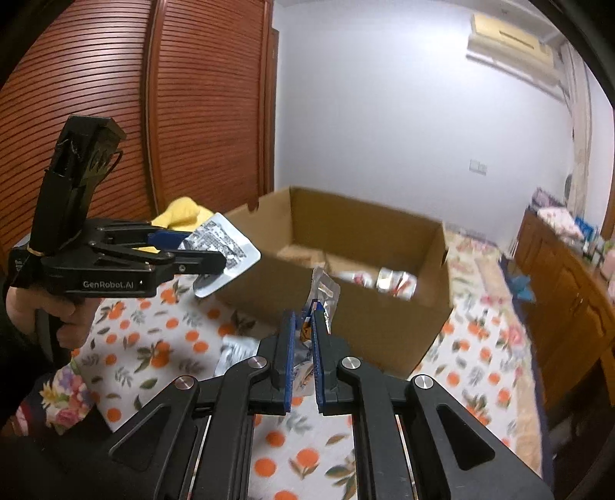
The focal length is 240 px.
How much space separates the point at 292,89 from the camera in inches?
74.85

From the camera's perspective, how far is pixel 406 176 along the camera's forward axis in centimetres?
187.2

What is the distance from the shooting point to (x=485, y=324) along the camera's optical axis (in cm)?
30.9

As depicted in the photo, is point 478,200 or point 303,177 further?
point 303,177

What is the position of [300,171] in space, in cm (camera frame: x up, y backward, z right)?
(85.1, -231.9, -0.4)

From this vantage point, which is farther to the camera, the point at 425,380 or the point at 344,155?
the point at 344,155

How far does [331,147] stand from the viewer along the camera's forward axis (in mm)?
2056

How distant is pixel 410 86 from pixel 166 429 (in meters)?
2.239

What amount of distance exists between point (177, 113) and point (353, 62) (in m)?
1.686

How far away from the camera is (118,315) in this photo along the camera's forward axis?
296 mm

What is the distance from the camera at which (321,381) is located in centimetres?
7.3

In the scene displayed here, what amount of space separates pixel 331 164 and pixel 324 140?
24.4 centimetres

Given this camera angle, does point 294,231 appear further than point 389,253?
Yes

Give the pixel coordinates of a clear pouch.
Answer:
[321,298]

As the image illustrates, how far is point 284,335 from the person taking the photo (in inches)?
3.97

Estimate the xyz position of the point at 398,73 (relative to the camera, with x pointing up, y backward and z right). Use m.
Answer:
(1.529, -1.434, 0.820)

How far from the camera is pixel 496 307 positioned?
0.716m

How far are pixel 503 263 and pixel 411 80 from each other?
1586 millimetres
